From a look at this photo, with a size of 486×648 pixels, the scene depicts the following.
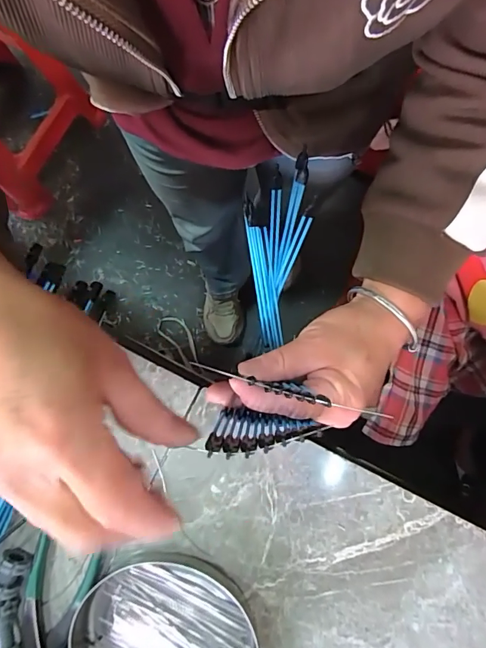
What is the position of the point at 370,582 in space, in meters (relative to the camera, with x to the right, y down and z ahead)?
(0.100, 0.200, 0.332)

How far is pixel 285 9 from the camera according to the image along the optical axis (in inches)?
7.18

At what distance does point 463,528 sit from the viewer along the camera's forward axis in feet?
1.100

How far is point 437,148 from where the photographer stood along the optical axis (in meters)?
0.255

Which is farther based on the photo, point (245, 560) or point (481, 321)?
point (481, 321)

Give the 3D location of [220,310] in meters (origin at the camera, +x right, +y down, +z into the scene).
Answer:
(-0.056, -0.037, 1.102)

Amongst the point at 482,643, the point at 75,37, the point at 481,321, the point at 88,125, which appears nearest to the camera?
the point at 75,37

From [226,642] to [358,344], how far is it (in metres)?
0.254

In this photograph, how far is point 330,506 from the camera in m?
0.343

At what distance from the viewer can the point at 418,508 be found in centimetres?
34.0

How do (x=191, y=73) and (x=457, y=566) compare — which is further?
(x=457, y=566)

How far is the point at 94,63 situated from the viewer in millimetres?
228

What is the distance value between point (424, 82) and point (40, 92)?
56.01 inches

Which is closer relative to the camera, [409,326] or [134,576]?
[409,326]

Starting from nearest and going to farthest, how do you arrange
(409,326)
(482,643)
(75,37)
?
(75,37), (409,326), (482,643)

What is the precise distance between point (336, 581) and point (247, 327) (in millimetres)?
818

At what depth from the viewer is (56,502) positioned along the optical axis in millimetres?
160

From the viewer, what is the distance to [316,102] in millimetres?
322

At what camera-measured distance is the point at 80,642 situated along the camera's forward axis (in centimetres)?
33.6

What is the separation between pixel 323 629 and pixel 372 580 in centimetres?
5.3

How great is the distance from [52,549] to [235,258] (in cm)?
69.7

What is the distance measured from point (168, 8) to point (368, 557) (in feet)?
1.247

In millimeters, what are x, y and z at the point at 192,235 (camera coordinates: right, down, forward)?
(-88, -157, 753)
